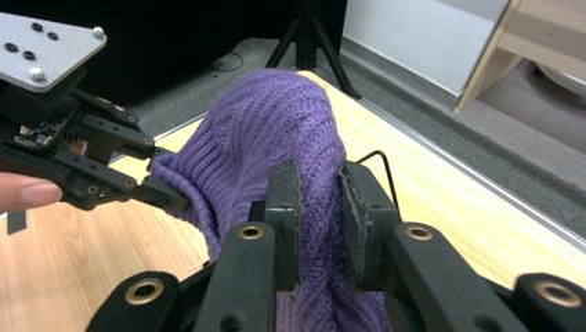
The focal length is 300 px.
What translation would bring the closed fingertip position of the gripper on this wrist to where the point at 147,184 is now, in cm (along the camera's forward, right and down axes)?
(9.1, -10.7, 0.6)

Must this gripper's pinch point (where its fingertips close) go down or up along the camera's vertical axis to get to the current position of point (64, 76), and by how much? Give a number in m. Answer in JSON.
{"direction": "up", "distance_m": 0.053}

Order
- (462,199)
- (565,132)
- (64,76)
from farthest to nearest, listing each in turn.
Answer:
(565,132)
(462,199)
(64,76)

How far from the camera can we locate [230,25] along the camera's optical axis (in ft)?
5.20

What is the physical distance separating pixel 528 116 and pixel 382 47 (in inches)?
29.04

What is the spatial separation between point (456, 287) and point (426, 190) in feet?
1.30

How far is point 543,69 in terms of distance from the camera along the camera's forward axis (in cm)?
141.7

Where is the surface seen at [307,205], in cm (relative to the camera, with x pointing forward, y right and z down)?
(9.4, 0.5, 1.2)

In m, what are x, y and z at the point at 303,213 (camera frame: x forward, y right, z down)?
(0.092, 0.003, 0.015)

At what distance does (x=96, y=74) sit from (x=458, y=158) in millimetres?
1561

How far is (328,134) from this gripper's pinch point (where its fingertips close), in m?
0.02

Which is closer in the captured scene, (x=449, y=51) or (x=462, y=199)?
(x=462, y=199)

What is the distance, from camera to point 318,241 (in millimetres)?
91

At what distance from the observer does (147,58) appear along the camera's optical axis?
1.40m

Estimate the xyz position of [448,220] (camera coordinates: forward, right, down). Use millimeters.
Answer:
(386, 201, 71)

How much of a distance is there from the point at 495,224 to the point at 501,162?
0.98 m

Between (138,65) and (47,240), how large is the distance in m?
1.23

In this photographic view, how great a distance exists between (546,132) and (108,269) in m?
1.61

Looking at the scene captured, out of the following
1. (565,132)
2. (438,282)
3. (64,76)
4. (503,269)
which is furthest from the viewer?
(565,132)

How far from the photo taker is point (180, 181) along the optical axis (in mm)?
210

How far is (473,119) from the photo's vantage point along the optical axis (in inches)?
52.34

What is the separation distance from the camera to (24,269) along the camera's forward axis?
360mm

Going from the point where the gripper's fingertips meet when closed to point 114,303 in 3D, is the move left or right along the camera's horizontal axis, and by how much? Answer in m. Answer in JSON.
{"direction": "left", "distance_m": 0.040}

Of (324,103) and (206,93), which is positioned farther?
(206,93)

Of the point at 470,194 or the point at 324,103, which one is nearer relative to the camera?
the point at 324,103

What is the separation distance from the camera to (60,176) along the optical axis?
0.561ft

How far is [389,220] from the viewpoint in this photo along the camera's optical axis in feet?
0.24
